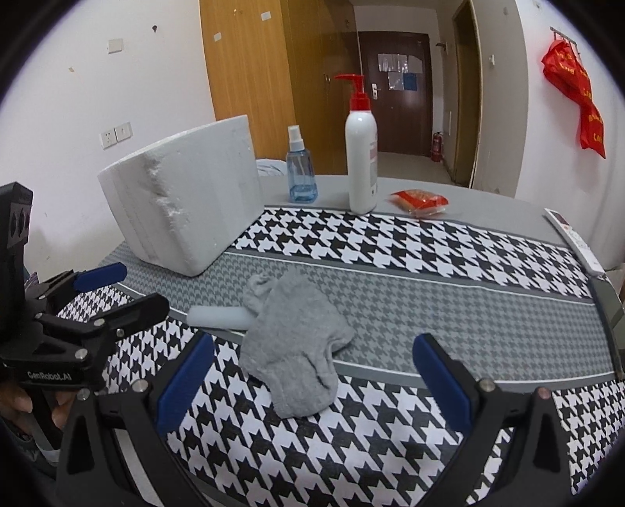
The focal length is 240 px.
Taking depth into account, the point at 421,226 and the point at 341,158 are 2.17 meters apart.
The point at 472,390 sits 0.06 meters from the camera.
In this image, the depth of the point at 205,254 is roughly 0.27 meters.
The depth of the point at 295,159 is 0.34 meters.
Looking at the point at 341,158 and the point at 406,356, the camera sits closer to the point at 406,356.
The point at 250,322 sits 0.20 meters from the camera.
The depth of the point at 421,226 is 0.30 meters.
